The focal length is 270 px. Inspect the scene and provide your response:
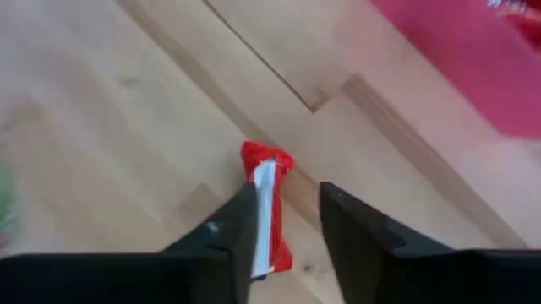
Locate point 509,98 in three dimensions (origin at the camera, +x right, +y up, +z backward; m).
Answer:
(0.140, 0.030, -0.158)

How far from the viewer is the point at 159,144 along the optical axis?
19.4 cm

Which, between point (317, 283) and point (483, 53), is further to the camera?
point (317, 283)

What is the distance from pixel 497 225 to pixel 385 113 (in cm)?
11.2

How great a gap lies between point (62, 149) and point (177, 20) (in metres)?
0.123

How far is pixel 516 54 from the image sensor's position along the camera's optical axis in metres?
0.131

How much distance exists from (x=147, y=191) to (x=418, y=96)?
0.665 ft

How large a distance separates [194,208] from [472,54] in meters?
0.196

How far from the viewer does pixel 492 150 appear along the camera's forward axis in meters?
0.192

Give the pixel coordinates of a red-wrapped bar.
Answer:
[266,212]

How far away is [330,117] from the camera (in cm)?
19.3

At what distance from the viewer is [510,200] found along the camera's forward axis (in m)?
0.192

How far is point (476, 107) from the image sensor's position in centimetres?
18.9

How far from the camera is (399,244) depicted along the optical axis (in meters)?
0.061

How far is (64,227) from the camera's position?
195 mm

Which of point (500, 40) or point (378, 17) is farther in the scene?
point (378, 17)

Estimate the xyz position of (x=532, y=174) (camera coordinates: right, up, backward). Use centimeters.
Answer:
(18.6, -1.8, -19.2)
